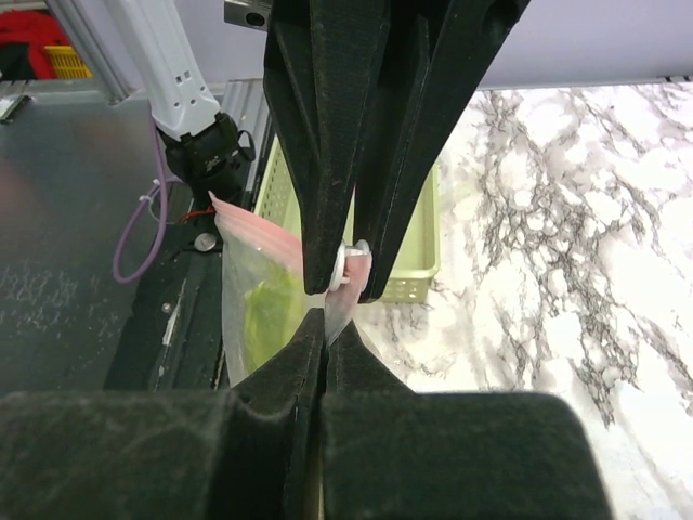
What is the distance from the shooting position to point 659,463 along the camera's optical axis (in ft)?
1.285

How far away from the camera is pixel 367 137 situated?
0.379 feet

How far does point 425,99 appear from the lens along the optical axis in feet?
0.329

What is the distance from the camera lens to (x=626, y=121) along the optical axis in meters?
0.651

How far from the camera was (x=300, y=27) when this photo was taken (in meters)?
0.121

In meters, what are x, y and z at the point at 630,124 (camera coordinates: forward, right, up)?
(0.647, 0.433, 0.213)

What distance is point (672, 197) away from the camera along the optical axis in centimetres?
56.2

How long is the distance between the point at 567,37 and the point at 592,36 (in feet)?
0.132

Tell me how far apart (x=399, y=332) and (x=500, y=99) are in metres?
0.458

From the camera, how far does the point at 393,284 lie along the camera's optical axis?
1.505ft

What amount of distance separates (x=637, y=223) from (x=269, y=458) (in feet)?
2.060

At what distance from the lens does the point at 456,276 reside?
1.708 ft

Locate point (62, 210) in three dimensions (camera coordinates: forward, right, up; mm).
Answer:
(638, -436, 78)

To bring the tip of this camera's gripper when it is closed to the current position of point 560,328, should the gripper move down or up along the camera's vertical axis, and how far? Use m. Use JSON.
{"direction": "down", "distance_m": 0.055}

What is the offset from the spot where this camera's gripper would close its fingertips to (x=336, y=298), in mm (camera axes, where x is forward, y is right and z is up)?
(-24, 2, 9)

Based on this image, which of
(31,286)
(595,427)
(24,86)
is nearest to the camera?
(595,427)

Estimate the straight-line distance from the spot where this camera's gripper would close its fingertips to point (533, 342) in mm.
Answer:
385

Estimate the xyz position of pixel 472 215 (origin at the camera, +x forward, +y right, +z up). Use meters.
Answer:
(0.572, 0.166, 0.064)

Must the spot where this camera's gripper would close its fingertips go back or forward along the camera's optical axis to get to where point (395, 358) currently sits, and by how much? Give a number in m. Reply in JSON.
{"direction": "forward", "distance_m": 0.320}

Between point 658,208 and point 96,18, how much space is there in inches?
35.56

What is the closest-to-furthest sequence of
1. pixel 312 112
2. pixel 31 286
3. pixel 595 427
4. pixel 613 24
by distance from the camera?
pixel 312 112 < pixel 595 427 < pixel 31 286 < pixel 613 24

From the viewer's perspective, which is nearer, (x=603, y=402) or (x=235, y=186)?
(x=603, y=402)

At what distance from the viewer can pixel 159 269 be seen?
0.560 m

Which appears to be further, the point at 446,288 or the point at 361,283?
the point at 446,288

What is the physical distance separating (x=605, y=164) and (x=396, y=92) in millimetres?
624

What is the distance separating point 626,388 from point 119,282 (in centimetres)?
58.3

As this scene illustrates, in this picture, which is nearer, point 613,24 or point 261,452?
point 261,452
